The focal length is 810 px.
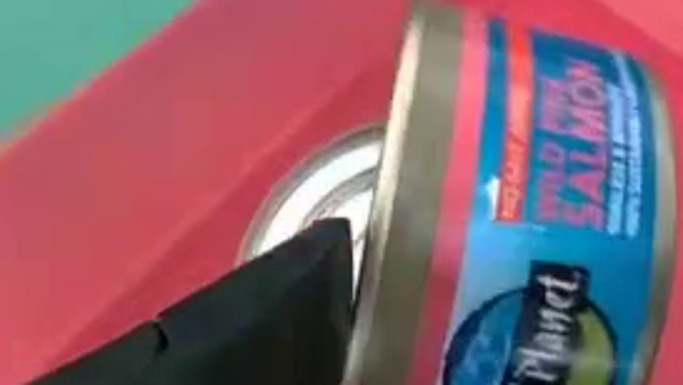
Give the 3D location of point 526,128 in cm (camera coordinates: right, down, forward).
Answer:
(2.7, -0.9, 11.3)

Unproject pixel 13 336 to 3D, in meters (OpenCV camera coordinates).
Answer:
(-0.074, 0.032, 0.209)

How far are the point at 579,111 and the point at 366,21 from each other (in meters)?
0.138

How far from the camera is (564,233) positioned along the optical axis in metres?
0.110

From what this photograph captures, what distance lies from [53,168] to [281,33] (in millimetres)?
66

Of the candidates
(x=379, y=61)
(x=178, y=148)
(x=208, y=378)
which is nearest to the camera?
(x=208, y=378)

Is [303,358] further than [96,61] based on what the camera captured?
No

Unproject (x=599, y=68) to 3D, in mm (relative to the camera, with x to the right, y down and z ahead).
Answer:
(41, -19, 123)

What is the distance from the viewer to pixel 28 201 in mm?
188

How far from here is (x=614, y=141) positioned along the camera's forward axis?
0.376 ft

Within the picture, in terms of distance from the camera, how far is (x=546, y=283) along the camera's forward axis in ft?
0.361

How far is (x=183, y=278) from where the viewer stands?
0.232 m

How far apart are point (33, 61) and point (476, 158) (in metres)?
0.158

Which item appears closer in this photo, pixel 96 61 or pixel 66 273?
pixel 66 273

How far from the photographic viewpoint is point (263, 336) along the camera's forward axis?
3.12 inches

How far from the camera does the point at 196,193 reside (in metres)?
0.237

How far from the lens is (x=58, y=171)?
7.50 inches

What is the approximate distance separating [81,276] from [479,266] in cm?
13.8

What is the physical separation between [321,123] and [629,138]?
143 millimetres

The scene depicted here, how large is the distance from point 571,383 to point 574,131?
0.118ft

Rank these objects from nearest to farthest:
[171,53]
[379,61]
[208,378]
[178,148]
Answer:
1. [208,378]
2. [171,53]
3. [178,148]
4. [379,61]

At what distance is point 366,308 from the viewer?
113 millimetres

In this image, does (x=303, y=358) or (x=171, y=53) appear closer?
(x=303, y=358)
